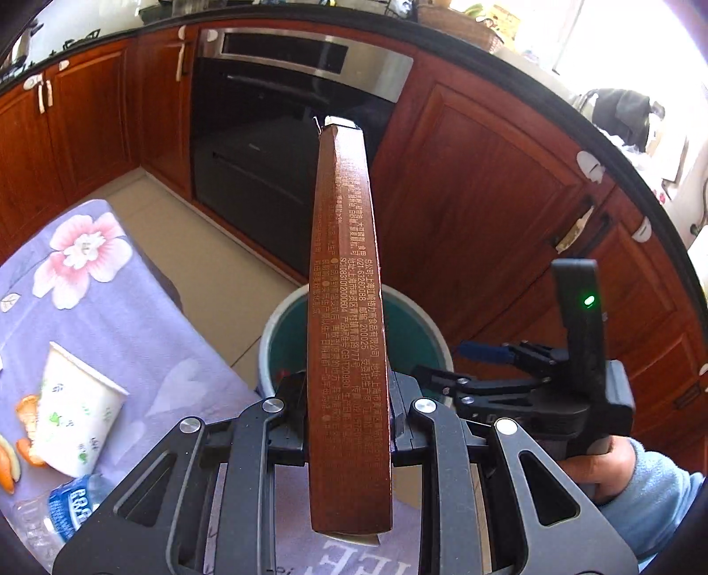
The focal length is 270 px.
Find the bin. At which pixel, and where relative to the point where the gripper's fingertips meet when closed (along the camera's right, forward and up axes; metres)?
(410, 335), offset (0.093, 0.250, -0.036)

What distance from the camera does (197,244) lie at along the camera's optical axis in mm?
844

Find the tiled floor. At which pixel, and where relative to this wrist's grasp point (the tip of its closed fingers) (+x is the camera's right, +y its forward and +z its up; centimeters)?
[212,247], offset (-46.3, 72.7, 17.1)

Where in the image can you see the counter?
(132, 310)

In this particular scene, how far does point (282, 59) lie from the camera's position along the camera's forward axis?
384 mm

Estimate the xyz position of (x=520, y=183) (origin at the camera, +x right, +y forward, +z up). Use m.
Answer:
(0.268, 0.333, 0.159)

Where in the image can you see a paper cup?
(75, 411)

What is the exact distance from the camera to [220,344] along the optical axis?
0.678 m

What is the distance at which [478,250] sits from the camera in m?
0.443

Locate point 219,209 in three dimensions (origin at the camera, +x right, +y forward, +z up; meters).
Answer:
(-0.419, 0.807, 0.255)

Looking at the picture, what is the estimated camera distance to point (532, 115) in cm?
25.7

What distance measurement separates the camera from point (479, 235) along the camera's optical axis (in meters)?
0.427

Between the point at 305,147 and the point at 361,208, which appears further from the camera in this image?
the point at 305,147

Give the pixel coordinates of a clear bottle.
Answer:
(57,512)

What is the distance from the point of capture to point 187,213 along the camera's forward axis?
0.916 meters

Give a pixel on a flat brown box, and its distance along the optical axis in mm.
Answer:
(350, 318), 78 mm

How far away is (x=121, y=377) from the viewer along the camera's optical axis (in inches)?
6.12

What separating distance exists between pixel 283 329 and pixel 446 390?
0.694 feet

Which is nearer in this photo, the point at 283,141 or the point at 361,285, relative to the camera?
the point at 361,285

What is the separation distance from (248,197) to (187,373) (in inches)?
24.14

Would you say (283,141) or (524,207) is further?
(283,141)

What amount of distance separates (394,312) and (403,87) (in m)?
0.350

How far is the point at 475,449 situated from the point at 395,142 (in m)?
0.446
